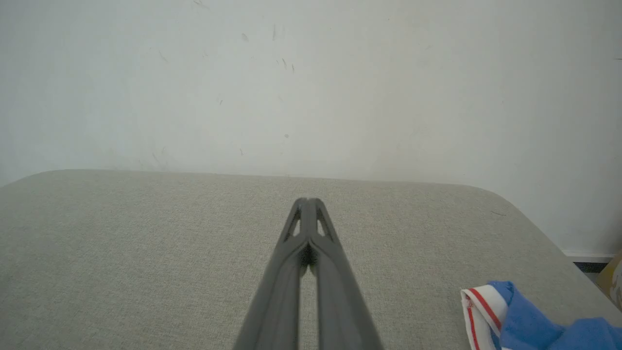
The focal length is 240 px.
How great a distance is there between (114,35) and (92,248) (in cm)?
50.7

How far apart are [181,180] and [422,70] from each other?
0.538 m

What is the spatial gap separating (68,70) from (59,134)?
22.9 cm

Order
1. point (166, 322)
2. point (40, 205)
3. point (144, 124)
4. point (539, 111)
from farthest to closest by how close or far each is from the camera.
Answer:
point (144, 124) → point (539, 111) → point (40, 205) → point (166, 322)

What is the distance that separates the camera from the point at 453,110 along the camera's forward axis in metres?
0.516

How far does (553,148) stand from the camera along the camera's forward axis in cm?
52.6

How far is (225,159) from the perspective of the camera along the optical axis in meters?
0.658

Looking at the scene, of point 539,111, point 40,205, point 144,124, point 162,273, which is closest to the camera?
point 162,273

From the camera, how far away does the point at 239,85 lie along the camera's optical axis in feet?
1.804

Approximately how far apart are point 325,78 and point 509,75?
373mm

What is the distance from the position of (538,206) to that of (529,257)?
1.438 ft

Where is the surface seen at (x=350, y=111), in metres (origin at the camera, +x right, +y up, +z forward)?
(0.094, 0.144, 0.546)

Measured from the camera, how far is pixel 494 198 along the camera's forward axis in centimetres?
43.5

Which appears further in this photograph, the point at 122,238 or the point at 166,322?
the point at 122,238

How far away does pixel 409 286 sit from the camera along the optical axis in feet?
0.823

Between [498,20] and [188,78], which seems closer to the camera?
[498,20]

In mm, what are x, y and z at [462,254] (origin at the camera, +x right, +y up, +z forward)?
(190, -100, 292)

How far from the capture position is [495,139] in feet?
1.758

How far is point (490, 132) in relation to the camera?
20.86 inches

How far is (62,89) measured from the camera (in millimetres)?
617

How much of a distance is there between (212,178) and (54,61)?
21.78 inches

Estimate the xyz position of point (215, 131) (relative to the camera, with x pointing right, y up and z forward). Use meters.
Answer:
(-0.243, 0.112, 0.618)

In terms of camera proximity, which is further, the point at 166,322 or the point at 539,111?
the point at 539,111
